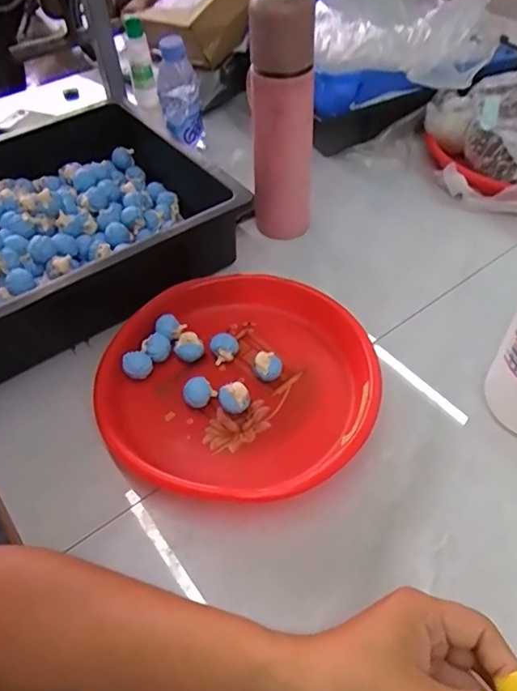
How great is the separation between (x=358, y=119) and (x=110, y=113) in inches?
13.22

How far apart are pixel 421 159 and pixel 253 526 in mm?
568

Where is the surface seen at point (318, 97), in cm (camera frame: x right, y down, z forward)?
(8.1, -33.6, 72.5)

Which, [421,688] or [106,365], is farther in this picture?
[106,365]

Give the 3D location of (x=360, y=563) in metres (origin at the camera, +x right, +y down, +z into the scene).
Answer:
(0.079, 0.168, 0.414)

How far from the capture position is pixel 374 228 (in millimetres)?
696

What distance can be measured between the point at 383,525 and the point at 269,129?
0.400 m

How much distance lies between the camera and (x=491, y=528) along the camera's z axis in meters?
0.415

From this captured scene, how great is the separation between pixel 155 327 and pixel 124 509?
0.178 meters

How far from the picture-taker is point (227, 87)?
858 millimetres

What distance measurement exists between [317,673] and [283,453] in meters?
0.191

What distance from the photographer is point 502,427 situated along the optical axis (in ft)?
1.531

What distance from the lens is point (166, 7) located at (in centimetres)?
90.0

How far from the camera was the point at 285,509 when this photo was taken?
1.429ft

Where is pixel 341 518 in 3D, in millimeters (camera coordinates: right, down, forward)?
(67, 140, 432)

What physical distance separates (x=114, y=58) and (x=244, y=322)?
1.512 ft

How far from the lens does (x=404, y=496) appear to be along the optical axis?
0.440m

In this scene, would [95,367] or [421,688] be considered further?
[95,367]

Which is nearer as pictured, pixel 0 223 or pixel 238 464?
pixel 238 464

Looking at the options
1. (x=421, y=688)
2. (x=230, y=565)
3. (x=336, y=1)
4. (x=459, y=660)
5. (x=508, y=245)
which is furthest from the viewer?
(x=336, y=1)

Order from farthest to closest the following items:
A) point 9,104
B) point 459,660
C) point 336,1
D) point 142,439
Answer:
point 9,104
point 336,1
point 142,439
point 459,660

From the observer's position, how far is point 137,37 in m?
0.809

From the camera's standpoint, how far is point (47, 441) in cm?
48.0
